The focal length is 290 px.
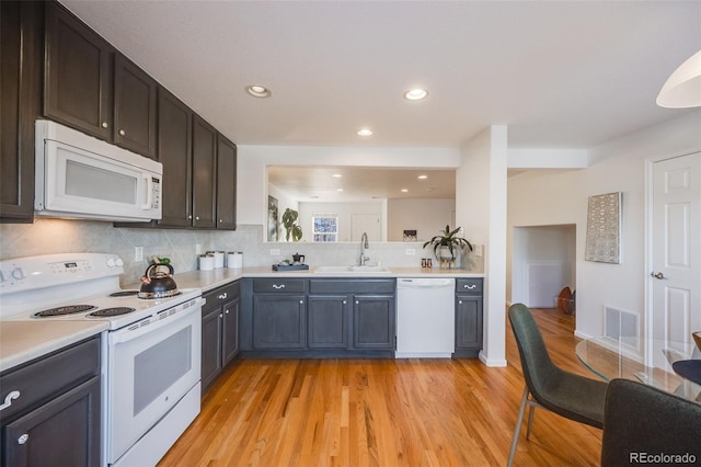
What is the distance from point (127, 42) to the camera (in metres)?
1.62

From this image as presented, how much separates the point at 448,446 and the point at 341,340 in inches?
54.2

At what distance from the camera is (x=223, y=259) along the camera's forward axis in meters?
3.36

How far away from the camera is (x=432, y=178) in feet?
17.5

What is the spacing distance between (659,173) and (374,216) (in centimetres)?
643

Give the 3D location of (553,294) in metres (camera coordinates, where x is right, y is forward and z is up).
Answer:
(3.64, 5.18, -1.09)

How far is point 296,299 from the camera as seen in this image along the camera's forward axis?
2.90 m

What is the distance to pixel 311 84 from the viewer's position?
204cm

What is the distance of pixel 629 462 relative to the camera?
2.62ft

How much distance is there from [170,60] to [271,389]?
246 cm

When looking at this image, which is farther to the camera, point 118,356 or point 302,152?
point 302,152

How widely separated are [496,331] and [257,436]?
2.27 metres

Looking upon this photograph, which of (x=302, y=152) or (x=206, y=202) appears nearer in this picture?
(x=206, y=202)

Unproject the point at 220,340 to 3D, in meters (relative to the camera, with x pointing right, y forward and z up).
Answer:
(-1.09, 2.42, -0.90)

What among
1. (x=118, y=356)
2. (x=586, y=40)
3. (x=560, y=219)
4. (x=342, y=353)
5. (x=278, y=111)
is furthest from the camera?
(x=560, y=219)

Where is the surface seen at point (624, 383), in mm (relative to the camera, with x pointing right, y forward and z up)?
(762, 802, -415)

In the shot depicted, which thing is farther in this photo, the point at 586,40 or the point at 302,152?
the point at 302,152

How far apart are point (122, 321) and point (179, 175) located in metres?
1.38

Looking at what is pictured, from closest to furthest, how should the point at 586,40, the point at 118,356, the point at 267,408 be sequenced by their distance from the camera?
the point at 118,356, the point at 586,40, the point at 267,408

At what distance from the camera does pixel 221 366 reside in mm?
2436

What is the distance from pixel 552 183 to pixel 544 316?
2110 mm

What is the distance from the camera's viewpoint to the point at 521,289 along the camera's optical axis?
201 inches

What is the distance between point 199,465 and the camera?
1590 mm
